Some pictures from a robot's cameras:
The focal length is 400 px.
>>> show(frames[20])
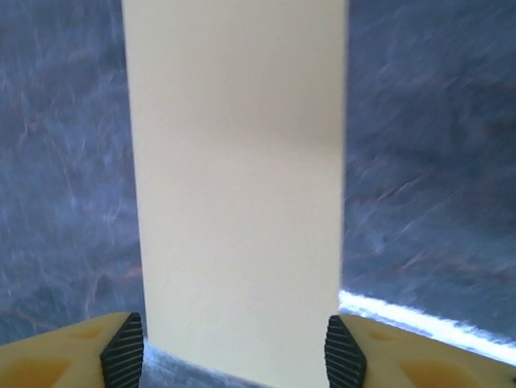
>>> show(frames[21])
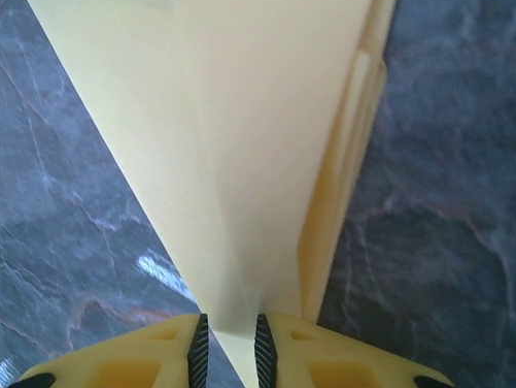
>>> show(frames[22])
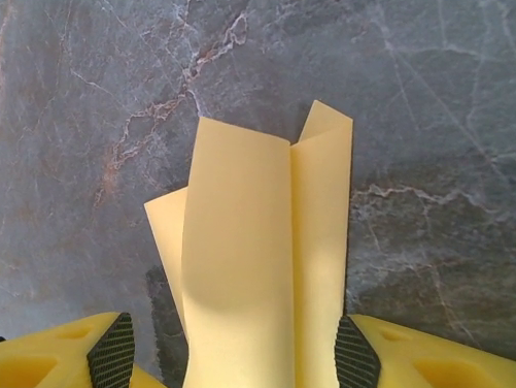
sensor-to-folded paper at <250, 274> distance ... 9 centimetres
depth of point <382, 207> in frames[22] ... 8 centimetres
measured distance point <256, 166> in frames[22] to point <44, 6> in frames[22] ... 13 centimetres
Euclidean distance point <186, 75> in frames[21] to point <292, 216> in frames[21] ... 4 centimetres
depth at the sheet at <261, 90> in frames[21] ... 7 centimetres
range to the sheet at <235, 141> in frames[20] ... 16 centimetres
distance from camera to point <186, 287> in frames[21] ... 10 centimetres
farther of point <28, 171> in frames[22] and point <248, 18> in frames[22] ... Point <28, 171> in frames[22]
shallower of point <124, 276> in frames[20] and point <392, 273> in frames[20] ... Point <392, 273> in frames[20]
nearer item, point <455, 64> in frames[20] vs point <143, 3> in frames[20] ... Point <455, 64> in frames[20]
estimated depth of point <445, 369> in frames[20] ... 7 centimetres
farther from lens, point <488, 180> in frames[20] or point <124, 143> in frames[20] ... Point <124, 143> in frames[20]
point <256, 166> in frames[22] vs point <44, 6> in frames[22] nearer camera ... Point <256, 166> in frames[22]
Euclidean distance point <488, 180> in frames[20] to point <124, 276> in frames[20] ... 17 centimetres
